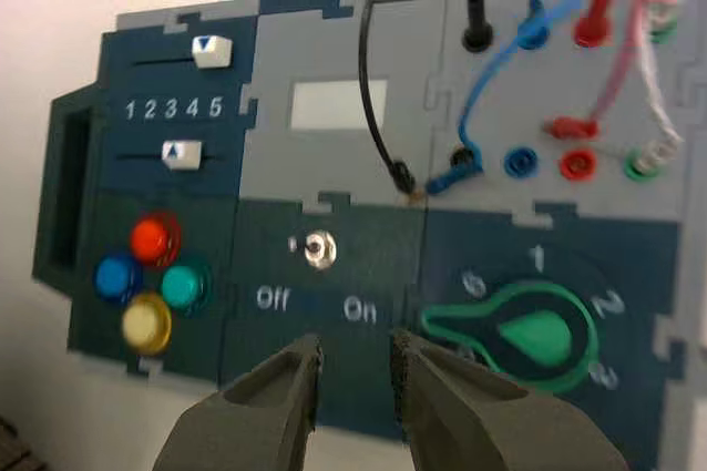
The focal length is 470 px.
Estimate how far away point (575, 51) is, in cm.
19.9
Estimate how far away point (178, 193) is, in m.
0.263
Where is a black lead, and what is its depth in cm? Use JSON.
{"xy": [366, 94], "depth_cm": 22.1}
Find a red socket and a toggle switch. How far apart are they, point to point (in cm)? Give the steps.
Red socket: pixel (576, 166), depth ~ 19.5 cm
Toggle switch: pixel (319, 248), depth ~ 23.0 cm
Difference in the image plane ~ 11.3 cm
Depth difference = 23.0 - 19.5 = 3.5 cm
Straight-line distance = sqrt(difference in the image plane**2 + depth difference**2) = sqrt(11.3**2 + 3.5**2) = 11.8 cm
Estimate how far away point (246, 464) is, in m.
0.071
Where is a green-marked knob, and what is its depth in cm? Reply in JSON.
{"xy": [538, 336], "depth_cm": 17.8}
